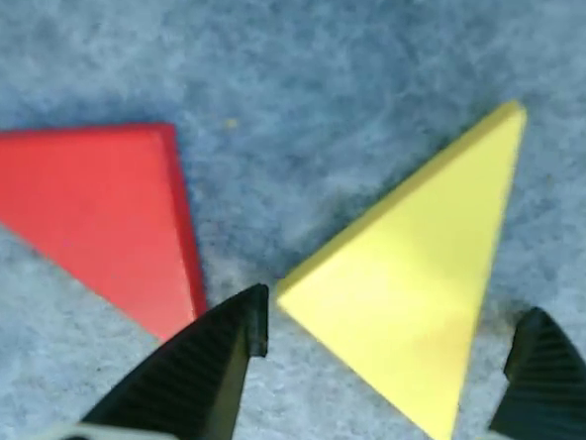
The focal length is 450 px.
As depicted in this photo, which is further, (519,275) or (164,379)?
(519,275)

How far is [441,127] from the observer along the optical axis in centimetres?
9.6

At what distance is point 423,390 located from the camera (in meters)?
0.119

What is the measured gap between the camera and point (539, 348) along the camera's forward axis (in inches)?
3.75

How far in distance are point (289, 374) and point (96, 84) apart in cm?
9.4

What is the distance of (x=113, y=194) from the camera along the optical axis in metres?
0.106

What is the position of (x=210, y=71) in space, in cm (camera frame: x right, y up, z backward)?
(-1.8, 3.3, -9.8)

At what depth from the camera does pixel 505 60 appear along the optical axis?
89 mm

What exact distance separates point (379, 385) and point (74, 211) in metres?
0.089

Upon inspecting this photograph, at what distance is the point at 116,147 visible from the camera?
0.328ft

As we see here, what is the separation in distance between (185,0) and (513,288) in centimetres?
10.1

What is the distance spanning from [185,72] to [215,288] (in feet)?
0.188

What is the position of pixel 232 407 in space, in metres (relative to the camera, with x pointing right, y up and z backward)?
(-0.013, -0.040, -0.097)

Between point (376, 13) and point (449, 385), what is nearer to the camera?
point (376, 13)

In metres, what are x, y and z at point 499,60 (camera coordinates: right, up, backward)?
(0.041, 0.032, -0.089)

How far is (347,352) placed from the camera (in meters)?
0.116

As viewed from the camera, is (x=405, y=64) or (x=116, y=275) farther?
(x=116, y=275)

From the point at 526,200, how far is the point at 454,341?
1.48 inches

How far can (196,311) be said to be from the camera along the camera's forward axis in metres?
0.121

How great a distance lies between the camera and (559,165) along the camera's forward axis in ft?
0.316

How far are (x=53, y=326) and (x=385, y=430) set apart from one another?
107 mm
